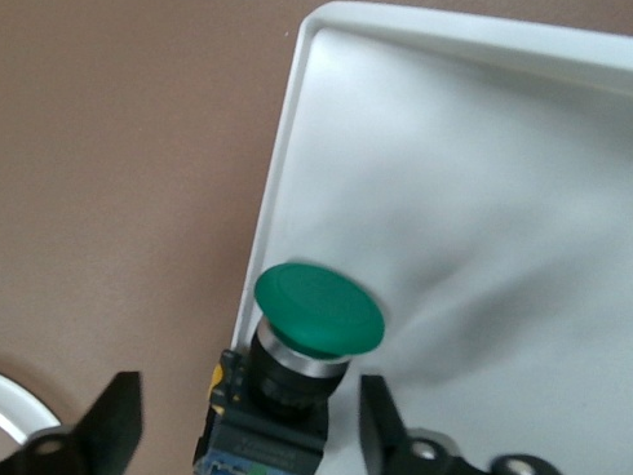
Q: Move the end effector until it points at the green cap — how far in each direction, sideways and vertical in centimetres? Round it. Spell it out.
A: Right: two centimetres, up: three centimetres.
